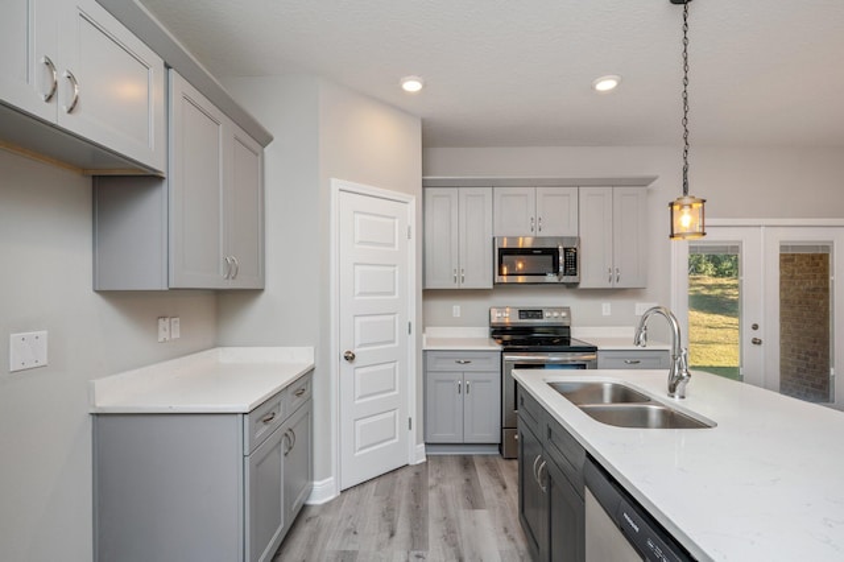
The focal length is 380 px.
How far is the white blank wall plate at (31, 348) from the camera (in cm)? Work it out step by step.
Opposite edges: (29, 331), (29, 369)
True size ≈ 12.7 cm
Size in the image = 369 - 331 = 38 px
Distance = focal length · true size / size in the image = 380 · 12.7 / 38 = 127.0 cm
